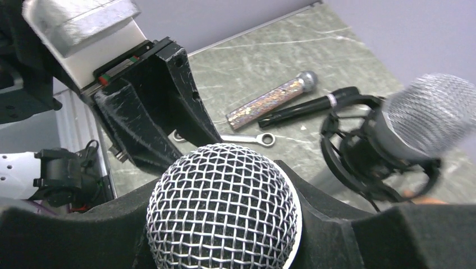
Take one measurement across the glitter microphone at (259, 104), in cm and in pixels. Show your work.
Physical size ~ 22.7 cm
Edge pixels: (228, 121), (316, 76)
Size in pixels = sqrt((316 - 228)**2 + (121 - 76)**2) = 99 px
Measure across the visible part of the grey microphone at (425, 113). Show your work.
Physical size ~ 4.5 cm
Edge pixels: (408, 86), (448, 149)
Size in pixels = sqrt((448 - 408)**2 + (149 - 86)**2) = 75 px
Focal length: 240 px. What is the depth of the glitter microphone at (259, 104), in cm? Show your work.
Distance = focal length * physical size / size in pixels = 240 * 22.7 / 99 = 55.0 cm
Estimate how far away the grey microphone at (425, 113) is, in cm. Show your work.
Distance = focal length * physical size / size in pixels = 240 * 4.5 / 75 = 14.4 cm
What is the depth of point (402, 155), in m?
0.16
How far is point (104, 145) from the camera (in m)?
0.57
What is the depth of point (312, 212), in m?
0.07
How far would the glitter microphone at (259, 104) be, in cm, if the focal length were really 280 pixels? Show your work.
Distance = focal length * physical size / size in pixels = 280 * 22.7 / 99 = 64.2 cm
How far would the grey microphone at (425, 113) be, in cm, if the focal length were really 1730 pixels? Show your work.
Distance = focal length * physical size / size in pixels = 1730 * 4.5 / 75 = 103.8 cm
